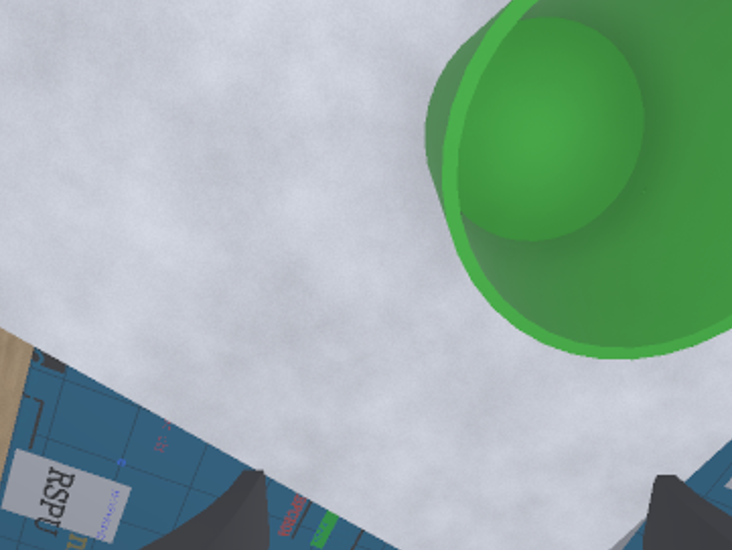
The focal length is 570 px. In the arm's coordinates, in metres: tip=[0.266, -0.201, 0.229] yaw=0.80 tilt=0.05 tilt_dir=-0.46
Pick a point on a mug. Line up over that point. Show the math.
Mug: at (649, 141)
Going straight down, the gripper lands at: (429, 283)
Offset right in the picture ~ 0.076 m
Offset up in the picture ~ 0.058 m
Picture right, in the arm's axes = (cos(yaw), sin(yaw)) = (cos(0.80), sin(0.80)) = (0.697, 0.717)
Picture up, in the arm's axes = (-sin(yaw), cos(yaw)) = (-0.717, 0.697)
Move = offset right * picture right + offset up * picture up = 0.076 * (0.697, 0.717) + 0.058 * (-0.717, 0.697) = (0.011, 0.095) m
New position = tip + move = (0.266, -0.201) + (0.011, 0.095) = (0.277, -0.106) m
Distance to move = sqrt(0.011**2 + 0.095**2) = 0.096 m
Lined up before the move (within 0.02 m)? 0.096 >= 0.02, so no
